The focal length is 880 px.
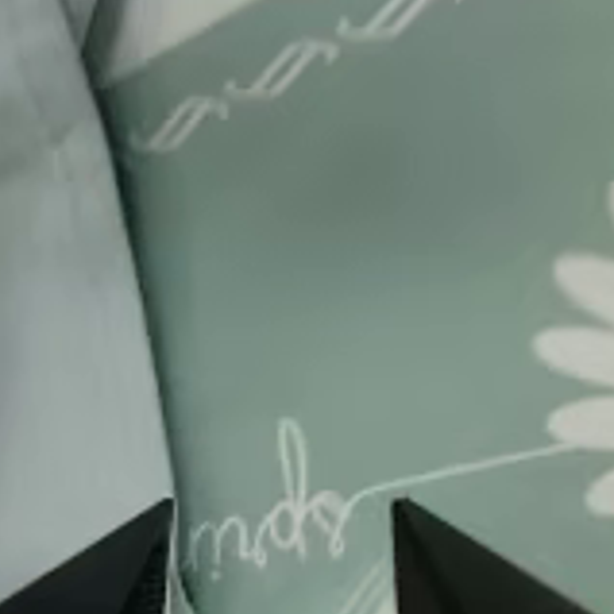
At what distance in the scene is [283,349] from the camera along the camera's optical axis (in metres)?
0.252

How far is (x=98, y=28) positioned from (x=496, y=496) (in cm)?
16.8

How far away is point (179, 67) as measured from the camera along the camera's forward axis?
0.240 m

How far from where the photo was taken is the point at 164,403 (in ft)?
0.909

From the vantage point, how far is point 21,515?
1.036 feet

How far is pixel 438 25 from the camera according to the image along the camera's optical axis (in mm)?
209

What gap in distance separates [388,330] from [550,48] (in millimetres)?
79

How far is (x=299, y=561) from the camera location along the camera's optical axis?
0.272 meters

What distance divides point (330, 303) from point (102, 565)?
4.32 inches

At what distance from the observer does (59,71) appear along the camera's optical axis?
257mm

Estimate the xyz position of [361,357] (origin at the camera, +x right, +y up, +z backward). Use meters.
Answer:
(0.015, -0.014, -0.242)

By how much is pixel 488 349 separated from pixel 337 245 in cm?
4.7

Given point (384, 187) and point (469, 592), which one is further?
point (384, 187)

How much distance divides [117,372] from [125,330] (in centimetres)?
1.6

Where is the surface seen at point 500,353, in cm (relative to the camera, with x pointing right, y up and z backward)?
(4.8, -1.2, -22.4)

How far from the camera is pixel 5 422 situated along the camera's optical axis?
12.13 inches

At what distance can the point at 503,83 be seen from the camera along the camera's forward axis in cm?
20.6

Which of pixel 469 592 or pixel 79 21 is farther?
pixel 79 21

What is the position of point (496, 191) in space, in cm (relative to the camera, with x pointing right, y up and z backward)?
(4.5, 2.7, -21.3)

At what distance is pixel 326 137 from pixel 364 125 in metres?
0.011
